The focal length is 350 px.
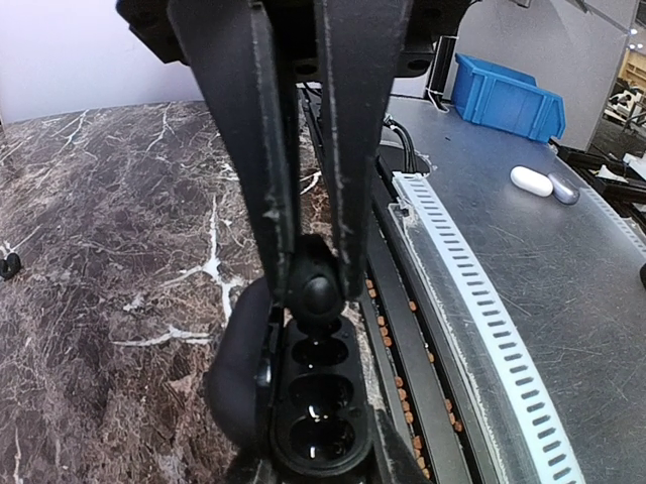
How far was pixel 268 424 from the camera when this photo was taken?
0.223 ft

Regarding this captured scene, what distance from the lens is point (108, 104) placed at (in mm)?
599

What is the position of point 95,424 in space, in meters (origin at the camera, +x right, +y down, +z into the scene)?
(-0.133, 0.110, 0.162)

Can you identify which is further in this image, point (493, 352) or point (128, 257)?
point (128, 257)

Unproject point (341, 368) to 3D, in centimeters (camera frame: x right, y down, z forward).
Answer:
(0.7, 3.4, 8.9)

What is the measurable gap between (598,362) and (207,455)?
311 millimetres

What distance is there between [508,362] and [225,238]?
25.4 centimetres

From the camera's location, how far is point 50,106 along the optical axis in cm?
56.8

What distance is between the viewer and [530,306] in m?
0.26

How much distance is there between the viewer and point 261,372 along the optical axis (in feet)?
0.23

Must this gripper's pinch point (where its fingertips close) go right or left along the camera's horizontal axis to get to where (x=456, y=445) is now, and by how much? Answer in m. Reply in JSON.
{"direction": "right", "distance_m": 0.086}

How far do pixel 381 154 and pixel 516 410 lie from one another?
351mm

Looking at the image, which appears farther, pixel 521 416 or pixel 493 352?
pixel 493 352

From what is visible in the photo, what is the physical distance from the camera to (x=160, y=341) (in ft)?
0.70

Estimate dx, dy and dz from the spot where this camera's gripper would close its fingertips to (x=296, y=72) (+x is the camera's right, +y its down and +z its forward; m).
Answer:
(-0.009, -0.113, 0.016)

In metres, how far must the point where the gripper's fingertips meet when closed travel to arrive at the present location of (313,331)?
0.03

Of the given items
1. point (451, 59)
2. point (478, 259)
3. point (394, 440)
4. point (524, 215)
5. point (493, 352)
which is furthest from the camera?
point (451, 59)

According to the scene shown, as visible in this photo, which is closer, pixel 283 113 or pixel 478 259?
pixel 283 113

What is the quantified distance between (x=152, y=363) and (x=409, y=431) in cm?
17.0

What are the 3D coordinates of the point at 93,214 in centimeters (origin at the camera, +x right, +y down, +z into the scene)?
(-22.7, -3.0, 30.5)

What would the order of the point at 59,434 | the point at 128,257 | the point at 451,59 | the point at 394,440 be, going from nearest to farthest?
the point at 394,440 < the point at 59,434 < the point at 128,257 < the point at 451,59

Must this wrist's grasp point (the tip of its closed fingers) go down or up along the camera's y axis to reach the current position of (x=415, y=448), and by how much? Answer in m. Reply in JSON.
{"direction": "down", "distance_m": 0.072}

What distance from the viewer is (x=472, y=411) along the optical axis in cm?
19.4

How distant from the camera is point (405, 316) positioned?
0.25m

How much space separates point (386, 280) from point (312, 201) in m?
0.12

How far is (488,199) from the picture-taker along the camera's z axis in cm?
39.3

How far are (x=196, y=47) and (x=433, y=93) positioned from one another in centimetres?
72.4
